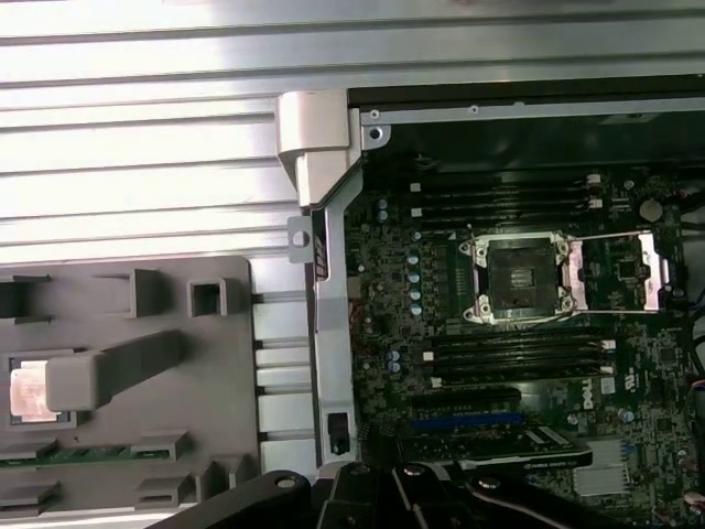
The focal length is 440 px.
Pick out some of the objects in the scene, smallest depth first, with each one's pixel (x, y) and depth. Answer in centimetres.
1. metal computer case: [324, 138]; 21.3 cm
2. green computer motherboard: [534, 325]; 36.3 cm
3. gray plastic tray: [202, 410]; 37.0 cm

